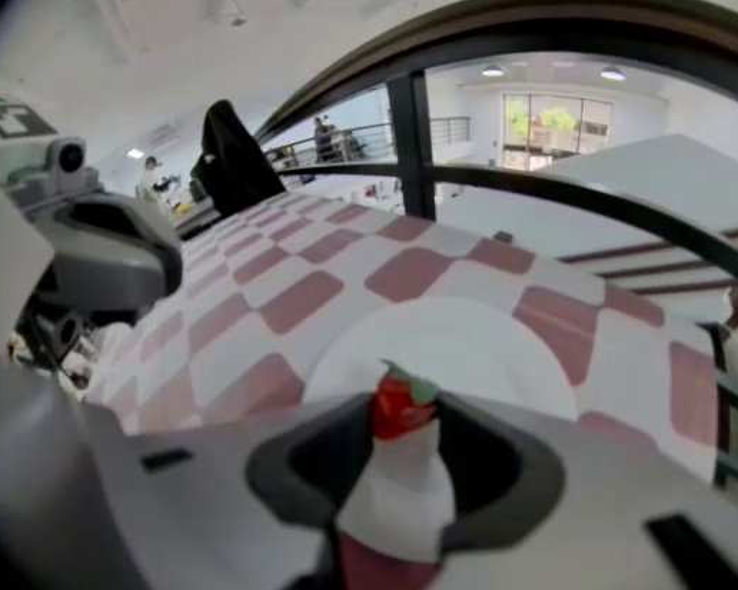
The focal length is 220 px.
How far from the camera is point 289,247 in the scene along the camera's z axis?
315 mm

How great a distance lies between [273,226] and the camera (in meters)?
0.424

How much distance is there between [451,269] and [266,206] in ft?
2.020

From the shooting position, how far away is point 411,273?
0.653 feet

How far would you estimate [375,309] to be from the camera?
176 millimetres

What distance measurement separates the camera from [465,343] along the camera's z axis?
0.128 meters

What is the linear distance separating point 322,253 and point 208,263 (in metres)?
0.269

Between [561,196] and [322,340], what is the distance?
323 millimetres

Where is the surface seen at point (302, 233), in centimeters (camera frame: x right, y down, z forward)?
(-11.0, -10.0, 34.6)

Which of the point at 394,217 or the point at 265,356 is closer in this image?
the point at 265,356

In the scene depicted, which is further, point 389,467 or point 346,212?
point 346,212

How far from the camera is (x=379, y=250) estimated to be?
0.243 metres

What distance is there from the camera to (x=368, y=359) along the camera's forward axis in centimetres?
13.4

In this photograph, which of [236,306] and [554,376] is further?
[236,306]

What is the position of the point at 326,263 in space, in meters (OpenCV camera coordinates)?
(-0.049, -0.036, 0.251)

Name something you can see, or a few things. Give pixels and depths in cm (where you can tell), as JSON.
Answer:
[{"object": "plate", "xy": [491, 346], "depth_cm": 12.0}, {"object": "small red strawberry", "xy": [399, 406]}]

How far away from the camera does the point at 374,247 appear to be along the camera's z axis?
0.828ft

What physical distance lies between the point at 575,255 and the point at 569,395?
1875 mm
